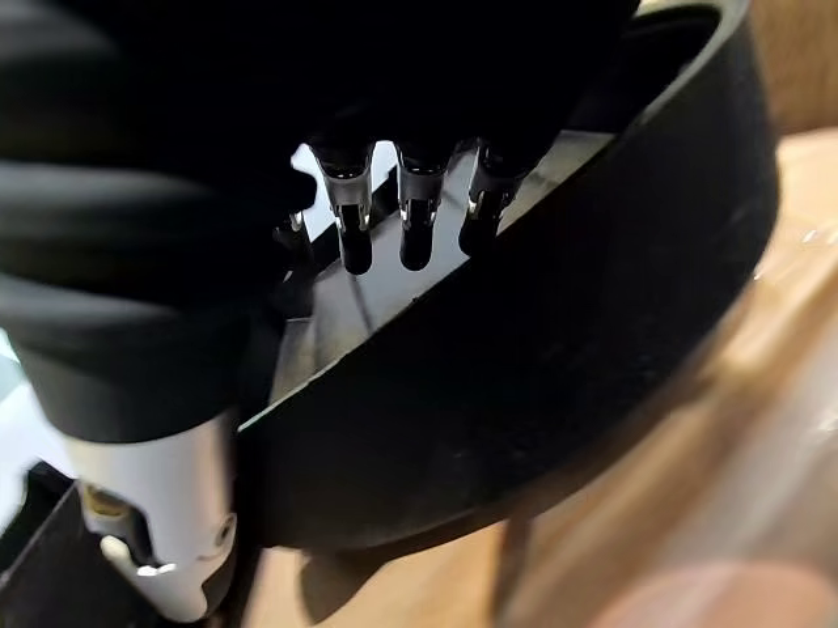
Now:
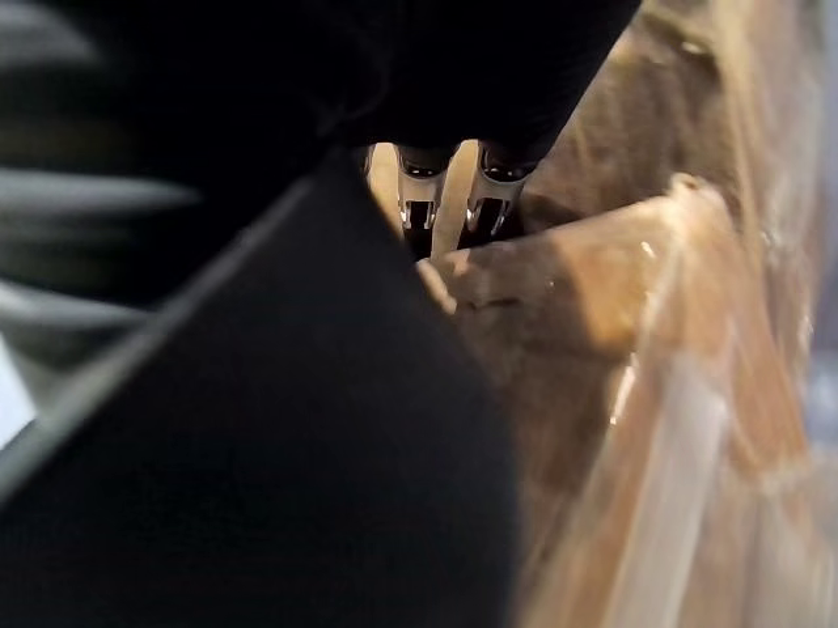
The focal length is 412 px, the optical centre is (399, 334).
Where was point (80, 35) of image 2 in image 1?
on the gripper
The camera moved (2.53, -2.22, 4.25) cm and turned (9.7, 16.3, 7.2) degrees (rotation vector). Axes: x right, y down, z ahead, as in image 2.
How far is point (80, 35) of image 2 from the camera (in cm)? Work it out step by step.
In image 1: it moves with the camera, so can't triangulate
Depth ~ 3.7 cm
